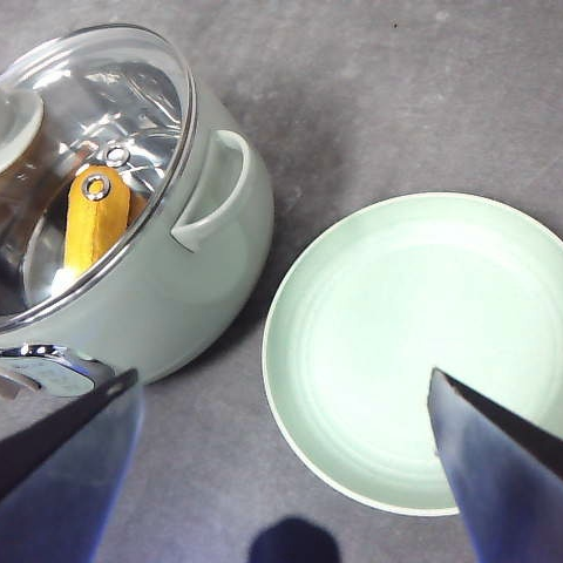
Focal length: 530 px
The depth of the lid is 44.3 centimeters.
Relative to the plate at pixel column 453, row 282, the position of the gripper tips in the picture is lower.
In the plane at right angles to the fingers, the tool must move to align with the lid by 19.2 centimeters to the left and 0.7 centimeters up.
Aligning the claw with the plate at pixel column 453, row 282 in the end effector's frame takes 10.9 centimeters to the right and 5.4 centimeters down.
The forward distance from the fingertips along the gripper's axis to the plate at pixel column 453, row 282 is 20.5 centimeters.
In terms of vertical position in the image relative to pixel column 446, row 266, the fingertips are further down.
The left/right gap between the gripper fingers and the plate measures 10.9 centimeters to the right.
